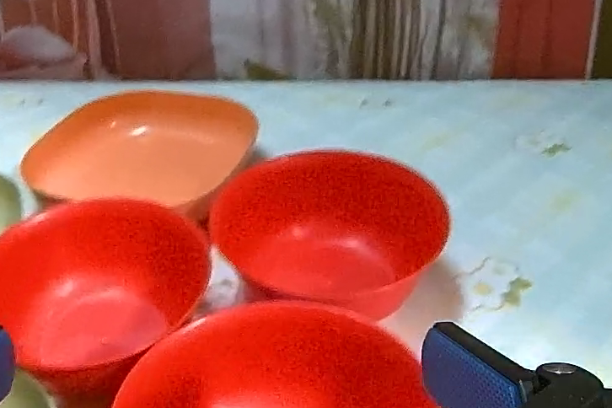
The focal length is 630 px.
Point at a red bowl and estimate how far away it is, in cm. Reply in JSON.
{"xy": [338, 228], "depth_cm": 34.0}
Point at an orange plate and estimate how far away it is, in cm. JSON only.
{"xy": [164, 147], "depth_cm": 44.7}
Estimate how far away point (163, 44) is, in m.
0.65
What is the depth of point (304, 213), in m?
0.34
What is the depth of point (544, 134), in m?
0.44
